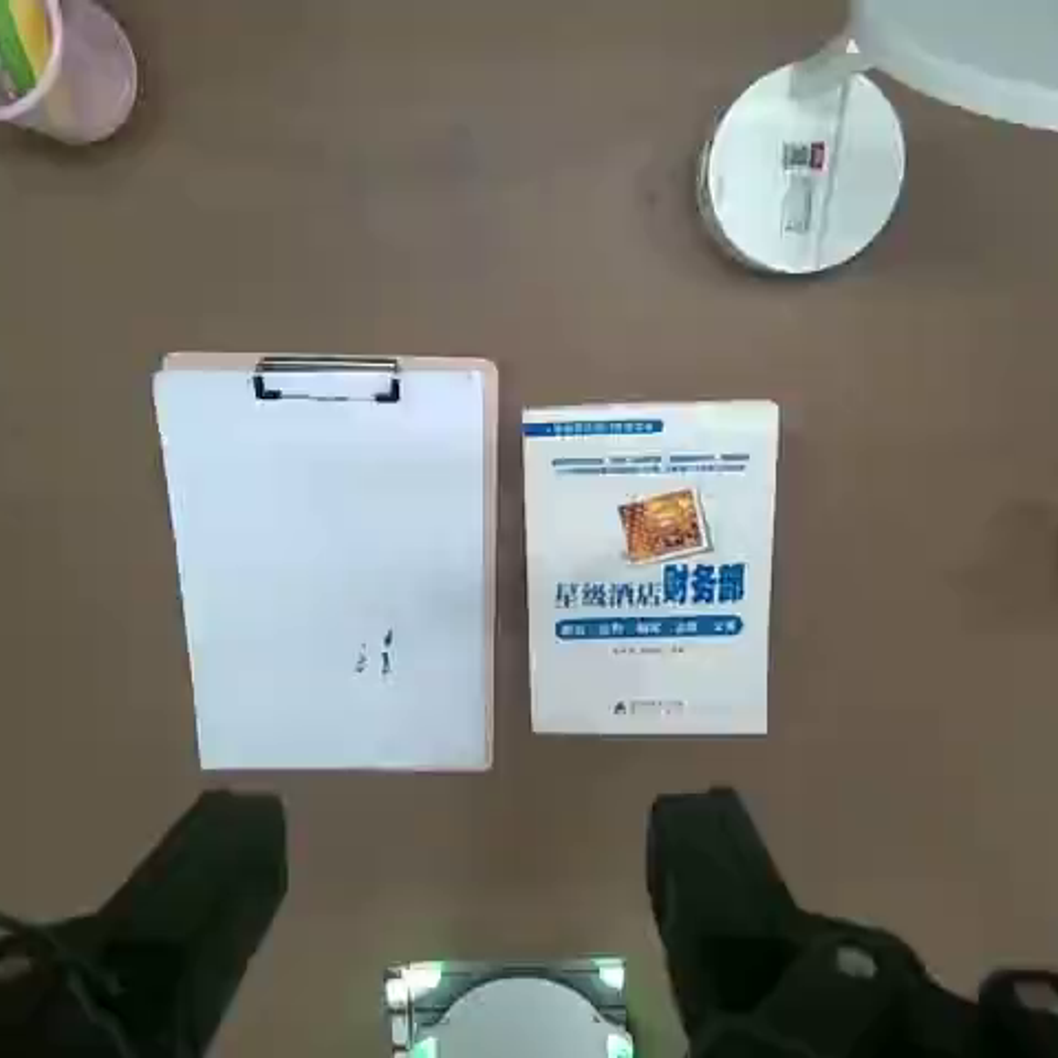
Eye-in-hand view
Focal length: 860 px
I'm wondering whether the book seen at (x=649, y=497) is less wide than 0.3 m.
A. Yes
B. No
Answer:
A
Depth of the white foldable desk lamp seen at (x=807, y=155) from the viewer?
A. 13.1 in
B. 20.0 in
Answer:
B
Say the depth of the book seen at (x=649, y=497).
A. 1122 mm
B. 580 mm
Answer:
B
